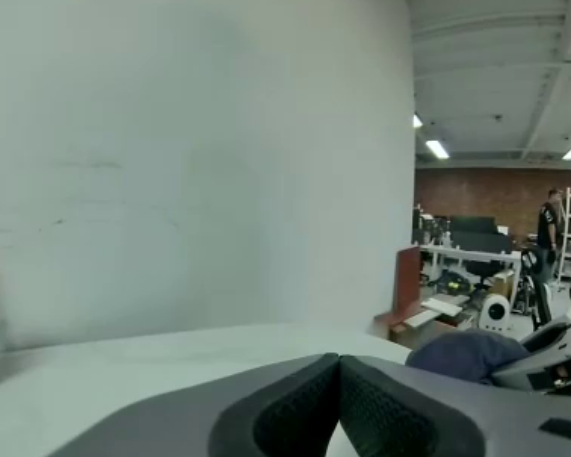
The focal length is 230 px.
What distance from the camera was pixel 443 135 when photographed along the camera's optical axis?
3560mm

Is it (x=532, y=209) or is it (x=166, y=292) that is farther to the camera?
(x=532, y=209)

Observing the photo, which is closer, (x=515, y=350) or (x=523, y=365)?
(x=523, y=365)

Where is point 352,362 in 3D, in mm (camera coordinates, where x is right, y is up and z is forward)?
(28, -60, 89)

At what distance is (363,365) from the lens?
0.280ft

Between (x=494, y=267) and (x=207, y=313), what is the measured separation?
3492mm

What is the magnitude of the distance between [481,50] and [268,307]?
2775mm

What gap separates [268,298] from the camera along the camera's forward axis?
1.874ft

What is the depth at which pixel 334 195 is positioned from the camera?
73.4 cm

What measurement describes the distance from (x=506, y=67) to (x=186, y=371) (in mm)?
3244

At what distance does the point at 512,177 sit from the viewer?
319.6cm

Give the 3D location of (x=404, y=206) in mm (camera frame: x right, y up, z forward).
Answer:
(669, 135, 1176)

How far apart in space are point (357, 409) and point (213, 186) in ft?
1.508

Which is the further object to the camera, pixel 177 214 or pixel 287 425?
pixel 177 214

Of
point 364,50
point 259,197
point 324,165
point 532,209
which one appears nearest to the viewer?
point 259,197

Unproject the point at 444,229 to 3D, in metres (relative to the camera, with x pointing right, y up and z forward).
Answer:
(2.219, 0.016, 2.690)

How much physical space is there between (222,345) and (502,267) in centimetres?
359.4

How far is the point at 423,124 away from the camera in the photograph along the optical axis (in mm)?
3387

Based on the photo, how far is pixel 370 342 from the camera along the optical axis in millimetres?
298

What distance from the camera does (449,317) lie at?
35.49 inches

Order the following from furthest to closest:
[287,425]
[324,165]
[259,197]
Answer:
[324,165]
[259,197]
[287,425]

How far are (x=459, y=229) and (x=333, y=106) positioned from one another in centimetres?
277.1

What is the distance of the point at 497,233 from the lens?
2.098m
